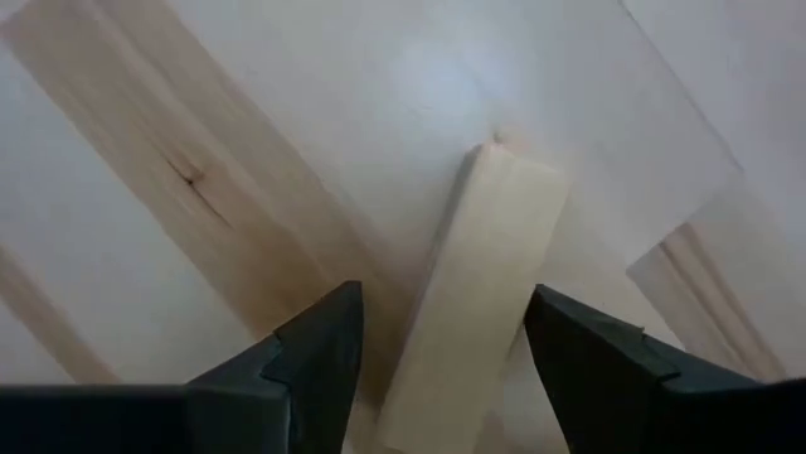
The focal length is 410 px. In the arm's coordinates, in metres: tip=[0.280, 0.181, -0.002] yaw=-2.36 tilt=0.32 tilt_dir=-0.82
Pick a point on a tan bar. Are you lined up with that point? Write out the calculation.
Tan bar: pixel (472, 303)
Where the gripper would land: (449, 299)
Offset right in the picture ≈ 0.005 m
Offset up in the picture ≈ 0.002 m
Picture right, in the arm's axes = (cos(yaw), sin(yaw)) = (cos(-2.36), sin(-2.36)) = (-0.710, -0.704)
Picture up, in the arm's axes = (-sin(yaw), cos(yaw)) = (0.704, -0.710)
Move = offset right · picture right + offset up · picture up = 0.005 · (-0.710, -0.704) + 0.002 · (0.704, -0.710) = (-0.002, -0.005) m
Goal = tip + move = (0.280, 0.181) + (-0.002, -0.005) = (0.278, 0.176) m
Length of the move = √((-0.002)² + (-0.005)²) = 0.005 m
Lined up (within 0.02 m)? 0.005 < 0.02, so yes
